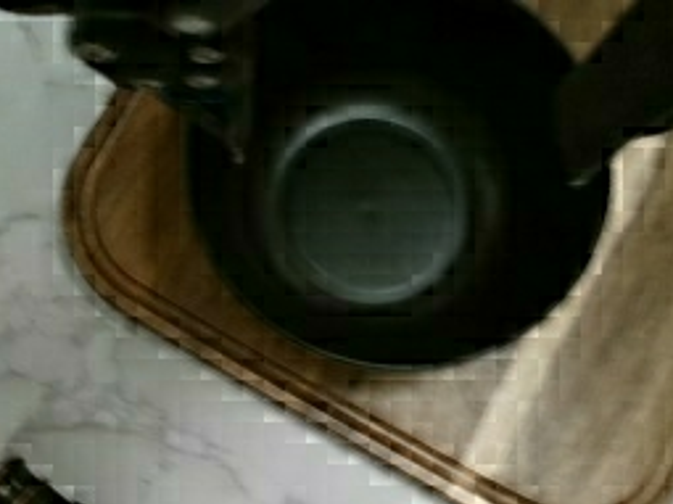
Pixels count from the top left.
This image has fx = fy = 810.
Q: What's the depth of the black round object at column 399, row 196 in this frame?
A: 38.6 cm
